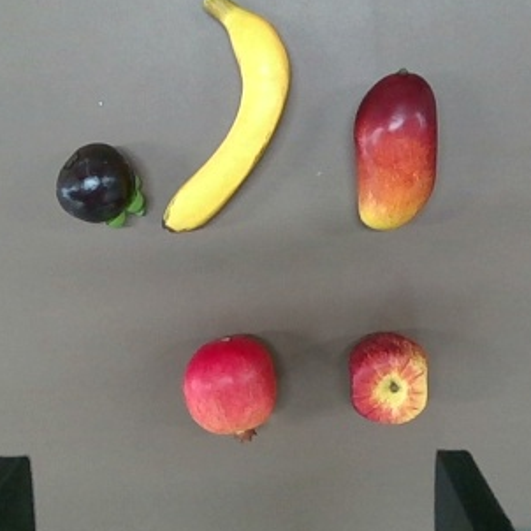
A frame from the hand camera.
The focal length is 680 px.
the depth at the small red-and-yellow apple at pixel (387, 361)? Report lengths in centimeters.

53 cm

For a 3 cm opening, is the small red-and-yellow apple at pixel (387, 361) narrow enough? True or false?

false

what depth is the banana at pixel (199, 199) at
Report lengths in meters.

0.54 m

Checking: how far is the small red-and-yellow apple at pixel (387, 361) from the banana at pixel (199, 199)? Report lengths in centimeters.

19 cm

